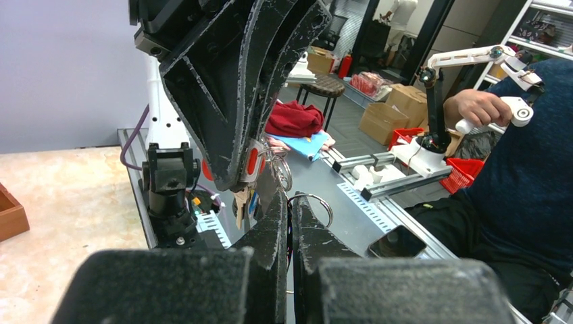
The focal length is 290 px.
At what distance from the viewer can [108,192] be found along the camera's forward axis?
1.827ft

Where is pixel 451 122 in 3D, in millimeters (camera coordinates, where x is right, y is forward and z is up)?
(474, 857, 117)

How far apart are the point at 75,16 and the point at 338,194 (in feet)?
2.21

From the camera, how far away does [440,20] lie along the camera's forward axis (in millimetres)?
3739

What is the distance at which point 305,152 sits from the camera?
824 millimetres

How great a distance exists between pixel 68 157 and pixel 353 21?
14.978 feet

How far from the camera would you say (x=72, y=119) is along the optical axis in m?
0.66

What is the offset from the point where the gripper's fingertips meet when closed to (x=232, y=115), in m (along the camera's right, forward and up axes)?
(-0.033, 0.016, 0.046)

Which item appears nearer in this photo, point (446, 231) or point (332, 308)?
point (332, 308)

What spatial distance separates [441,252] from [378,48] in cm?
440.8

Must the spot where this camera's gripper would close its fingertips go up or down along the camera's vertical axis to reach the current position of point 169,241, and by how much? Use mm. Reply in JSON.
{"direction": "down", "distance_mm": 115}

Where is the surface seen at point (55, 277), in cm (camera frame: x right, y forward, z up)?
(-33.3, 40.6, -16.2)

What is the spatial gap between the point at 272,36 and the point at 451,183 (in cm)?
284.2

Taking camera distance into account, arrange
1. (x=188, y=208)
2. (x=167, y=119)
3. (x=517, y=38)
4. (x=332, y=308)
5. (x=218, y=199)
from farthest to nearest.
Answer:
(x=517, y=38), (x=218, y=199), (x=188, y=208), (x=167, y=119), (x=332, y=308)

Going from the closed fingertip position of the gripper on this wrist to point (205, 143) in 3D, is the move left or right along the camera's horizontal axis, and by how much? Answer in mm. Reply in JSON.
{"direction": "left", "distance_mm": 51}

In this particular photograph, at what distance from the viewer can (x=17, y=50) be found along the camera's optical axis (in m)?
0.54

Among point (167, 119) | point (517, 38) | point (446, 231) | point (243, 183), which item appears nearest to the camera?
point (243, 183)

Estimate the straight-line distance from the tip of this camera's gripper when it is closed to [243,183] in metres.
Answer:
0.03

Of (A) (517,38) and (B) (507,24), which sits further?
(B) (507,24)

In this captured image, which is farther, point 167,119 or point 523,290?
point 523,290

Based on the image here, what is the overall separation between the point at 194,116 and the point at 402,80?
446.9 cm

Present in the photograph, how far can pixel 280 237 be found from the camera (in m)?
0.09

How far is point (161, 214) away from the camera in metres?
0.51

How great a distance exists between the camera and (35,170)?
554mm

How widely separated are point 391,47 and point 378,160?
409.0 centimetres

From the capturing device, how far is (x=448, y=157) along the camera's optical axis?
9.579 ft

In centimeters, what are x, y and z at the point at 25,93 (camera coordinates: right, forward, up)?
(-53.7, 58.2, 13.9)
